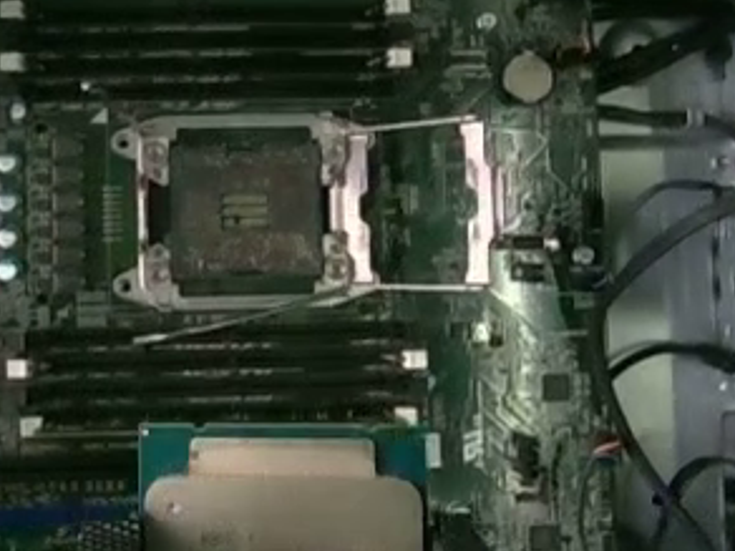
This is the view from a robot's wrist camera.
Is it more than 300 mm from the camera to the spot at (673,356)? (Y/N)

Y

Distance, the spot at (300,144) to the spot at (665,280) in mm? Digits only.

164

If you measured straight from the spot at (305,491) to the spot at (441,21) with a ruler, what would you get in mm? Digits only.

280

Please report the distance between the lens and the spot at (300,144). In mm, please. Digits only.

388

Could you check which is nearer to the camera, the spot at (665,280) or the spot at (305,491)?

spot at (305,491)

